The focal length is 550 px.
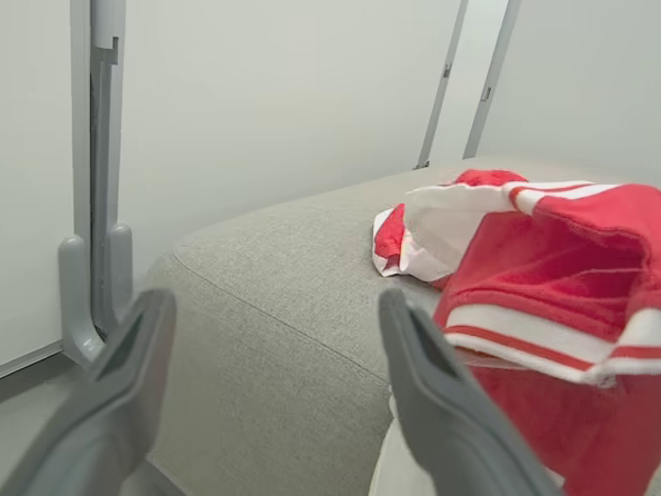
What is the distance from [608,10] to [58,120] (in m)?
1.162

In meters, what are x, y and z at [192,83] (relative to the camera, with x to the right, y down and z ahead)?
(-0.204, -0.243, 0.798)

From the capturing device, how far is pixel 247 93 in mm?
903

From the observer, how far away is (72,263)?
729 mm

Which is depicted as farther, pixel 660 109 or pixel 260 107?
pixel 660 109

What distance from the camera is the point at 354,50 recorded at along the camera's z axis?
110.8 centimetres

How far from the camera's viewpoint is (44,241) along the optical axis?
688 mm

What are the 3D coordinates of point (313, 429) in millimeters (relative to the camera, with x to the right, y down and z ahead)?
(-12, 136, 402)

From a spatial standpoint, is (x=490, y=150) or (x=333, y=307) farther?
(x=490, y=150)

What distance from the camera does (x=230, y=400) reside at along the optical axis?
17.66 inches

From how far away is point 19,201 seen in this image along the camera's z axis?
2.098 feet

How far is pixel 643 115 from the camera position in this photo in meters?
1.240

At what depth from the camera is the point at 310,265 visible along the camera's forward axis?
1.624ft

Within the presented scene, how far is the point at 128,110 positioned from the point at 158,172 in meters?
0.112

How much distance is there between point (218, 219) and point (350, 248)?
1.594 ft

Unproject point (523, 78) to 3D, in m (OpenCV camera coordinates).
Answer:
(0.470, -0.414, 1.365)

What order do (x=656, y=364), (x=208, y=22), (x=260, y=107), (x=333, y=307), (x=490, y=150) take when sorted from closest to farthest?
(x=656, y=364) → (x=333, y=307) → (x=208, y=22) → (x=260, y=107) → (x=490, y=150)

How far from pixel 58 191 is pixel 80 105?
0.376 ft

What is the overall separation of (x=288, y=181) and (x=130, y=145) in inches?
15.76

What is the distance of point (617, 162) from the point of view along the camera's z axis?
129.2 cm

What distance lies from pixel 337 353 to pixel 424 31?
109.4cm

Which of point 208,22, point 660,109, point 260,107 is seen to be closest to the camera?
point 208,22

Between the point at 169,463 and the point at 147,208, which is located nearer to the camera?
the point at 169,463
